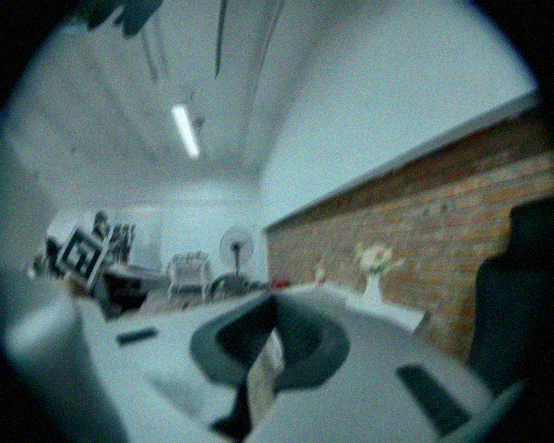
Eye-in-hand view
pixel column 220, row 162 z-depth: 2.97 metres
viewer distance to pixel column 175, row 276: 2.33 metres
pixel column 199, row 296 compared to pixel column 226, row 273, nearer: pixel column 199, row 296
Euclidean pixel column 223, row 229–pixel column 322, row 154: 2.62 metres
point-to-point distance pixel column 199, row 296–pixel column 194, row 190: 2.40 metres
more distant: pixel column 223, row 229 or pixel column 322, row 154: pixel column 223, row 229
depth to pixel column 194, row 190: 2.76 metres
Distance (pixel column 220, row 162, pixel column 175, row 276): 2.91 metres
